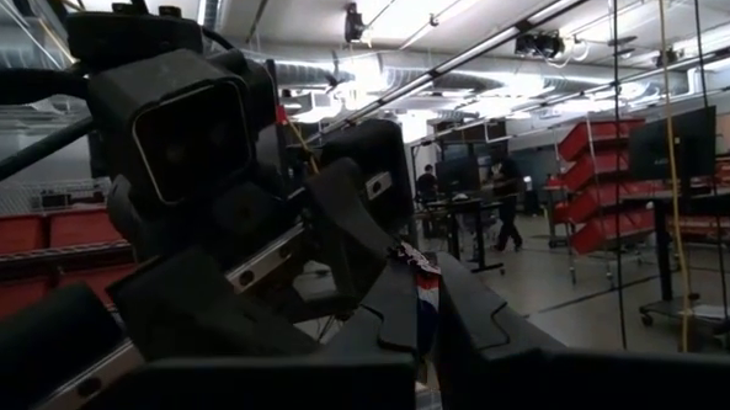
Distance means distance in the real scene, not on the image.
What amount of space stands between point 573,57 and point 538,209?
2.093 meters

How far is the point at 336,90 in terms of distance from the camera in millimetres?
5086

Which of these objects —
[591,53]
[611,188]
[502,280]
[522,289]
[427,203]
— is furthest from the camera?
[591,53]

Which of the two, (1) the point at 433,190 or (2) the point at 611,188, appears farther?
(1) the point at 433,190

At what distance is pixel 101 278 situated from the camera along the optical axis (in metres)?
2.196

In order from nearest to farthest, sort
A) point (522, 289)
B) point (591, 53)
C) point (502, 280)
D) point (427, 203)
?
1. point (522, 289)
2. point (502, 280)
3. point (427, 203)
4. point (591, 53)

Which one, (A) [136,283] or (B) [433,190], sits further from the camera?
(B) [433,190]

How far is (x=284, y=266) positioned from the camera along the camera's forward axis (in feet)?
0.593

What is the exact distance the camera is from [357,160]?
201 mm

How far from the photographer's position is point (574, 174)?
3.759m

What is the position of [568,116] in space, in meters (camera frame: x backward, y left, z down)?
(-5.536, -2.861, -1.249)

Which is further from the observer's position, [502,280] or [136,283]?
[502,280]

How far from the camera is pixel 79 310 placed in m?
0.134

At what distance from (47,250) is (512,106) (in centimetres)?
536.8

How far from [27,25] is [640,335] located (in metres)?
5.345

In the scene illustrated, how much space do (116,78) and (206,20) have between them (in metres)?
4.219

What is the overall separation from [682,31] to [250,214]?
257.19 inches

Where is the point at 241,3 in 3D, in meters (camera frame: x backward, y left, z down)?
(-3.691, 1.132, -1.861)

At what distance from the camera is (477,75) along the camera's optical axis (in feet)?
17.530

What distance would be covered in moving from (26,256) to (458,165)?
3984mm

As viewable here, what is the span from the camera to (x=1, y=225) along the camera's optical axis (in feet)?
6.283

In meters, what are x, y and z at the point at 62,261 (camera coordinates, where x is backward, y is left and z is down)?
(-1.987, 1.484, 0.277)

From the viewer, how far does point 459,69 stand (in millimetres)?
5362
